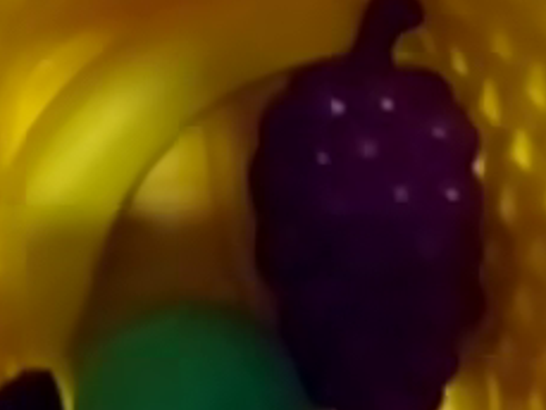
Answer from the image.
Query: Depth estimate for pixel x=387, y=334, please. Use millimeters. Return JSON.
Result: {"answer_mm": 225}
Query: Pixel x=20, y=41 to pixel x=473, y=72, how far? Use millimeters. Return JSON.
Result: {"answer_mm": 119}
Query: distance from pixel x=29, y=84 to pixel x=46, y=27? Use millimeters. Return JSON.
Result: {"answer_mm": 19}
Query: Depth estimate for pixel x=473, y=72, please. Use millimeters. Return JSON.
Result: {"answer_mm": 239}
